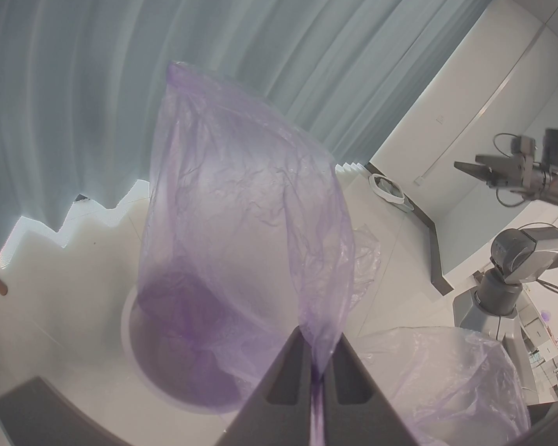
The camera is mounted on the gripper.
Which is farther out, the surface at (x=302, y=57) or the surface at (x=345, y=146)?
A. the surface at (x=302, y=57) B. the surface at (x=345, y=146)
B.
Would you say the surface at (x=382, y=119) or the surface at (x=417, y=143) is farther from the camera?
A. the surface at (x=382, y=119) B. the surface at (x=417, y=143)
B.
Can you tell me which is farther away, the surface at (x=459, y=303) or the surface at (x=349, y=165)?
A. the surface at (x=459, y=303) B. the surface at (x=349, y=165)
B.
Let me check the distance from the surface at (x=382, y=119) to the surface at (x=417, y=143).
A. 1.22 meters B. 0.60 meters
B.
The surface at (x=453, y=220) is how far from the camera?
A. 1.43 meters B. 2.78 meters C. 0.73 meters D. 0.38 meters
A.
